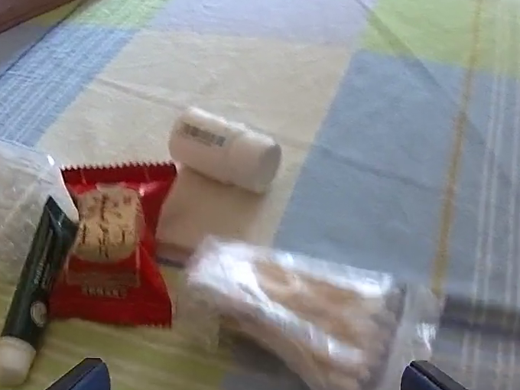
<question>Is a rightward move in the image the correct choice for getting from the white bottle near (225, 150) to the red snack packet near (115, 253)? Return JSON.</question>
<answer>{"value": "no"}</answer>
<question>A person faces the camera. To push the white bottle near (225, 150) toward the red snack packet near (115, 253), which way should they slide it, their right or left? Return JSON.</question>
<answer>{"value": "right"}</answer>
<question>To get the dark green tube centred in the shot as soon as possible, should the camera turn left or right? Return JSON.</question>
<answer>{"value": "left"}</answer>
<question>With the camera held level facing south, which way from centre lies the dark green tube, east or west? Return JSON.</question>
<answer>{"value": "east"}</answer>
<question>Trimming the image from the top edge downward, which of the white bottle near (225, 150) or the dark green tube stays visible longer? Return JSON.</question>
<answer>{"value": "the dark green tube"}</answer>
